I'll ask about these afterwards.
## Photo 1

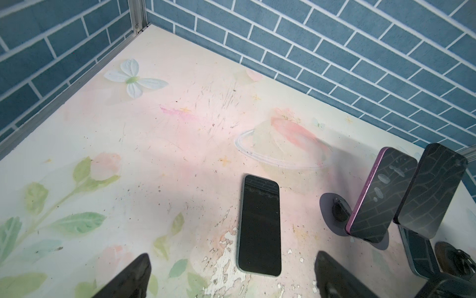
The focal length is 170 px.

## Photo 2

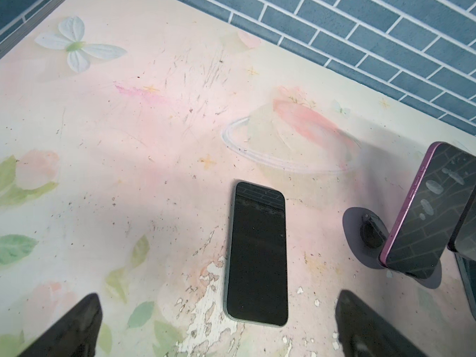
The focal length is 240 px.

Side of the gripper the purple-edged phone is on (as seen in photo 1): right
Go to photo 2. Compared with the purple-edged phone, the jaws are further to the left in the image.
